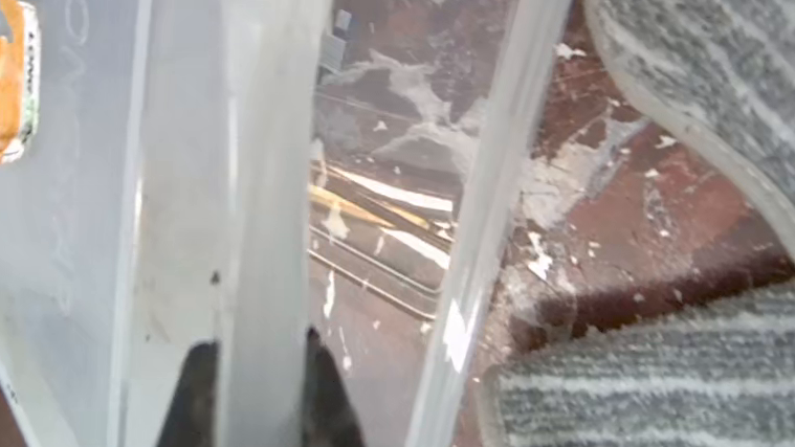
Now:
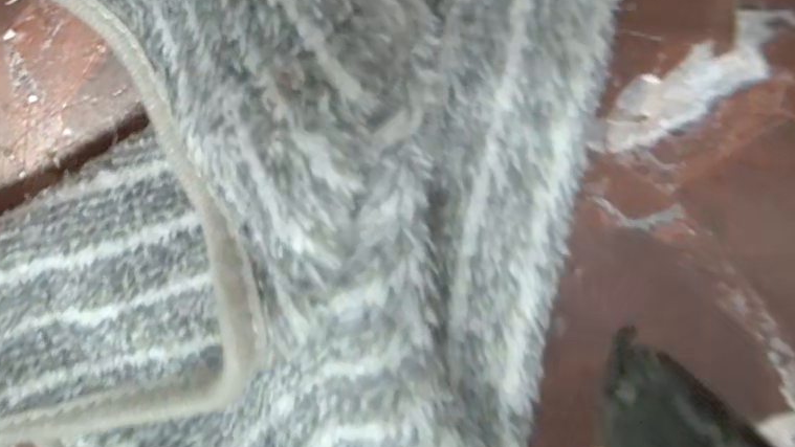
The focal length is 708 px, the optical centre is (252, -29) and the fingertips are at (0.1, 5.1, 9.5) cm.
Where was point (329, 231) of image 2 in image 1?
out of view
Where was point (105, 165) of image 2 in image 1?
[746, 308]
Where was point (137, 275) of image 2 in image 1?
[786, 421]
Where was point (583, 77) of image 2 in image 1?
out of view
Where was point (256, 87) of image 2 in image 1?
out of view
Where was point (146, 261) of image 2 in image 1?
out of view
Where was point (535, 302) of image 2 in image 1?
out of view
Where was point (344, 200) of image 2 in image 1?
out of view
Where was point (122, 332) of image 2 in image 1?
out of view
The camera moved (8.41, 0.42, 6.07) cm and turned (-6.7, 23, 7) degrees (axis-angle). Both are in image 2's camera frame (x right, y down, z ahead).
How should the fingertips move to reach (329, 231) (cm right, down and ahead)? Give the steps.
In image 1: out of view, so can't triangulate
Estimated depth ≈ 12.6 cm
Right of the camera ≈ 1.4 cm
Down from the camera ≈ 4.3 cm
From the fingertips = (right, down, depth) - fingertips = (1.4, 4.3, 12.6) - (0.1, 5.1, 9.5) = (1.3, -0.8, 3.1) cm
Between the fingers? no
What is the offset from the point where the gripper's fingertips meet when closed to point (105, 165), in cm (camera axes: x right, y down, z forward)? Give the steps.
In image 1: (746, 308)
Lens distortion: small
Corrected for the turn = (746, 308) rotated by (6.7, -23, -7) degrees = (415, 131)
Disparity in x = 415 - 105 = 310 px
Pixels from centre = 415 - 252 = 163 px
Depth = (focal length · move right - pixels from centre · move ahead) / disparity = (708 · 8.41 - 163 · 6.07) / 310 = (5954.28 - 989.41) / 310 = 4964.87 / 310 = 16.0 cm
Right of the camera ≈ -3.3 cm
Down from the camera ≈ 4.1 cm
From the fingertips = (right, down, depth) - fingertips = (-3.3, 4.1, 16.0) - (0.1, 5.1, 9.5) = (-3.4, -1.0, 6.5) cm
Between the fingers? no
